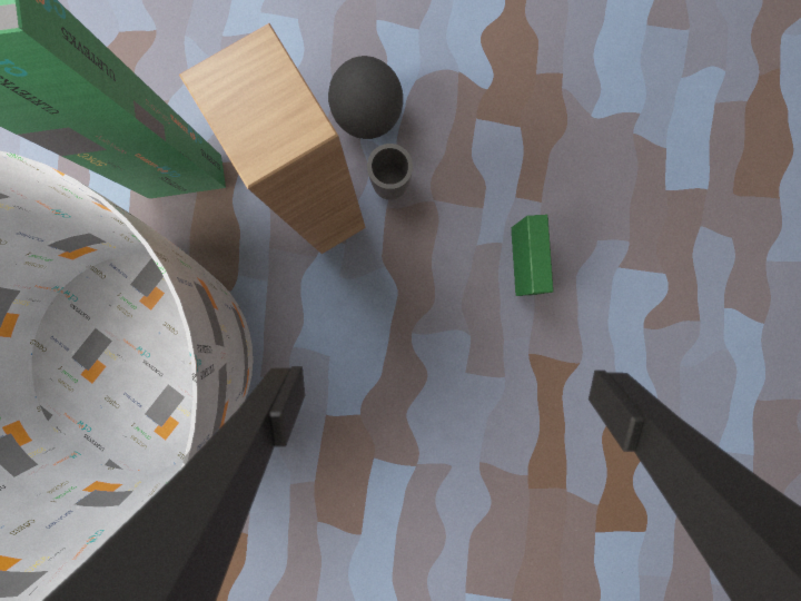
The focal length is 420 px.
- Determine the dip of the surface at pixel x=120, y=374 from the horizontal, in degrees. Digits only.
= 0
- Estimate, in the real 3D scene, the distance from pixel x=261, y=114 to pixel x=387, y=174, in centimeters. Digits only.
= 18.1
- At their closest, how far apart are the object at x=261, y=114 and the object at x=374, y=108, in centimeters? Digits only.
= 2.7
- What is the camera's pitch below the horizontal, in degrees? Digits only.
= 88
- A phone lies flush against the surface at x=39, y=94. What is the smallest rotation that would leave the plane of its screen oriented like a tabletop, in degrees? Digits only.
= 90
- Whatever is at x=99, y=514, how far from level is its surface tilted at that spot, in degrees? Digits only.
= 80
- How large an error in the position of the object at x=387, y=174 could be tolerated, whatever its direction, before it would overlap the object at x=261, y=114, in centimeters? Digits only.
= 2.0
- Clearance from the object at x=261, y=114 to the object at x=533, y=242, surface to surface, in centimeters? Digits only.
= 11.9
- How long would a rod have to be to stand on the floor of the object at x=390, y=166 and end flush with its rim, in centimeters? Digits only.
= 3.2
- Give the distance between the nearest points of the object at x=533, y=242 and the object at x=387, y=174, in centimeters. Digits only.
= 8.9
